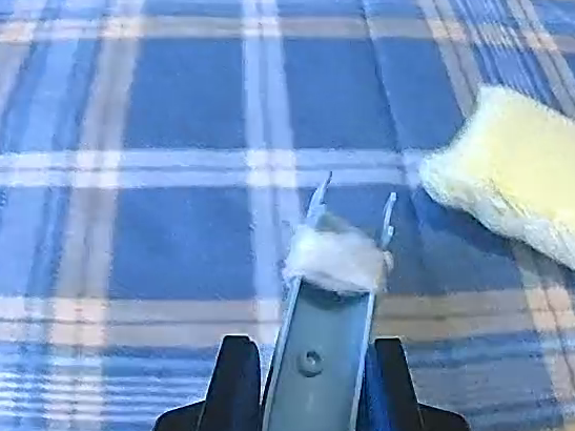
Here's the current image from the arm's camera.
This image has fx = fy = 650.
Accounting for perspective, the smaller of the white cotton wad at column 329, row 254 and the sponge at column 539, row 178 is the white cotton wad.
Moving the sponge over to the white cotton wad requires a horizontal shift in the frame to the left.
